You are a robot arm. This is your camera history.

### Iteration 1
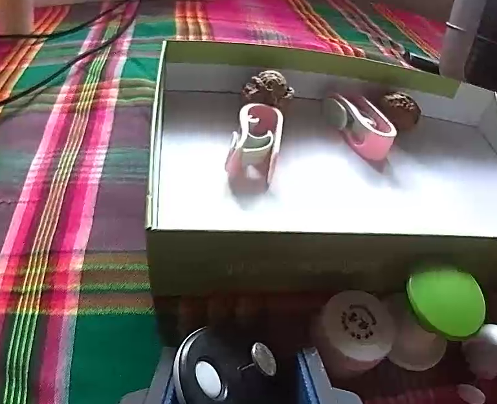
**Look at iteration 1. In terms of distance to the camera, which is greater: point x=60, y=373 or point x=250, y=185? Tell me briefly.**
Point x=250, y=185 is the more distant one.

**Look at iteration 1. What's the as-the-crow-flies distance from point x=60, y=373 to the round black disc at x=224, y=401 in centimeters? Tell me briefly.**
About 5.9 centimeters.


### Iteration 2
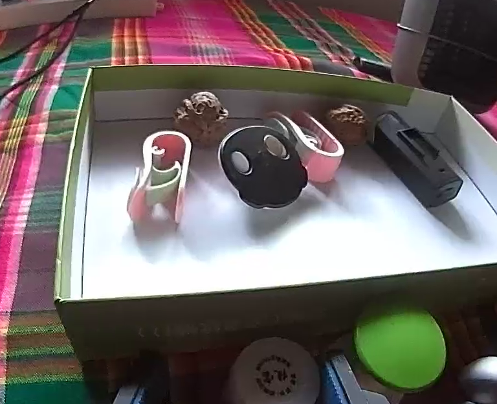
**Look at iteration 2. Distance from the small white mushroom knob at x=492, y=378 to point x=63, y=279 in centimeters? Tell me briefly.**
I get 14.7 centimeters.

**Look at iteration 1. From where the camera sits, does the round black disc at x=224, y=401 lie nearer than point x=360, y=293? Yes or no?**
yes

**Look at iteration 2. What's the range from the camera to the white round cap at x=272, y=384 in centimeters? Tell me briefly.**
It's roughly 10.8 centimeters from the lens.

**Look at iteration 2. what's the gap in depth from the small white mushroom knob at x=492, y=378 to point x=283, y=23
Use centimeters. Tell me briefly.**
Estimated 30.6 centimeters.

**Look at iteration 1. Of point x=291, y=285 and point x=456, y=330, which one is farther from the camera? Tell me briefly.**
Farther: point x=291, y=285

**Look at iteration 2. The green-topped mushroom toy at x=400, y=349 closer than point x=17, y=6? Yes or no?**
yes

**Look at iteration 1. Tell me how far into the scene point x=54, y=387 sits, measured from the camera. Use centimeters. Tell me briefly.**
Maybe 10.8 centimeters.

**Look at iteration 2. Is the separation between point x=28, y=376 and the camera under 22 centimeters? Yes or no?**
yes

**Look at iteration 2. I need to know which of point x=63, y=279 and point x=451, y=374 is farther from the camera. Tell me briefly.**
My answer is point x=451, y=374.

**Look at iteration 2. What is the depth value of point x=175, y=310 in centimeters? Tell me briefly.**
Roughly 10.4 centimeters.

